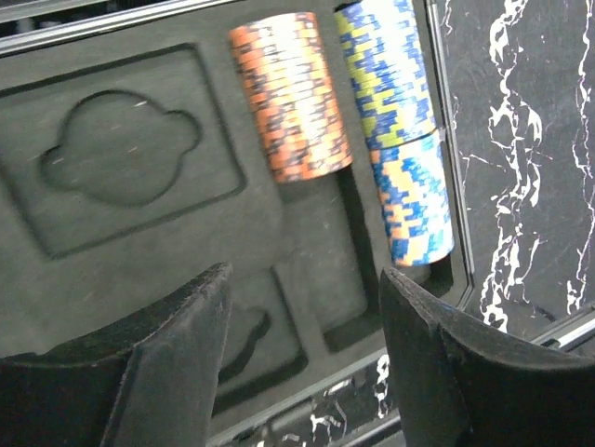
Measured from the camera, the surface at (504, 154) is 0.303 m away.
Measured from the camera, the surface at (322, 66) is 0.176 m away.
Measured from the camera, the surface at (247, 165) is 0.186 m away.
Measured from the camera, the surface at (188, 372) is 0.100 m away.
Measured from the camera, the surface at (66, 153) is 0.178 m away.
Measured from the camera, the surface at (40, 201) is 0.171 m away.
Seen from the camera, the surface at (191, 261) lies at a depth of 0.187 m.
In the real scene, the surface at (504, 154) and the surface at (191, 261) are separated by 0.249 m, point to point.
